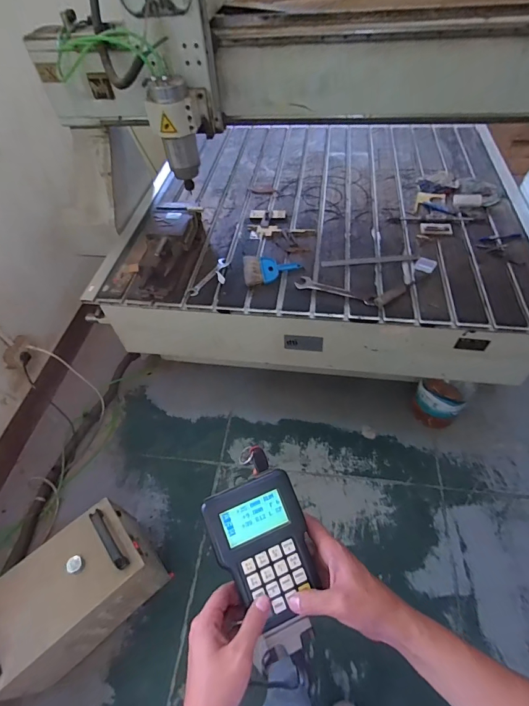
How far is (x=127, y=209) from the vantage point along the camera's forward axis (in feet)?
4.675

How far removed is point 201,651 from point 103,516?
0.945 meters

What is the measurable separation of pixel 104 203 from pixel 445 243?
1.224 meters

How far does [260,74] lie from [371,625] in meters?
1.339

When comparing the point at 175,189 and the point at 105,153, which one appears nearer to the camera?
the point at 105,153

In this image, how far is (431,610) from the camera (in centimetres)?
125.4

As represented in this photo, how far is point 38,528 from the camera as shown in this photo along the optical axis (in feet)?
4.847

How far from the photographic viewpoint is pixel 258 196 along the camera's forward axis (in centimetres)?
150.2

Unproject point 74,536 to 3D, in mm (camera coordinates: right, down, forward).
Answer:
(-578, 560, 1117)

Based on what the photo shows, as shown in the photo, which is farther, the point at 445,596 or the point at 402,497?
the point at 402,497

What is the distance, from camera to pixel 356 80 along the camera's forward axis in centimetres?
106.6

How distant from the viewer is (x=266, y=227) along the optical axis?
1.348 m

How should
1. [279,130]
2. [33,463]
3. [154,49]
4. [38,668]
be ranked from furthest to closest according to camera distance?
[279,130] > [33,463] > [38,668] > [154,49]

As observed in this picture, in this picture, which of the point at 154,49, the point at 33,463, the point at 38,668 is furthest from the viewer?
the point at 33,463

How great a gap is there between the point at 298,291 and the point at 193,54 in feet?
2.254

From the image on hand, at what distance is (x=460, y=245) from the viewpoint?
4.031 ft

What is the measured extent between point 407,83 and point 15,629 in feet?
6.285

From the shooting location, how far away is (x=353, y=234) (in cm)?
130.9

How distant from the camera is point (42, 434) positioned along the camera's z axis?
1691 mm

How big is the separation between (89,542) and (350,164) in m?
1.738

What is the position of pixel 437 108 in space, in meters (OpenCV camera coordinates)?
(0.535, -0.755, 1.133)

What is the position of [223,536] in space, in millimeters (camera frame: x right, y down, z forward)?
(-46, 204, 408)

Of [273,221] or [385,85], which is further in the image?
[273,221]
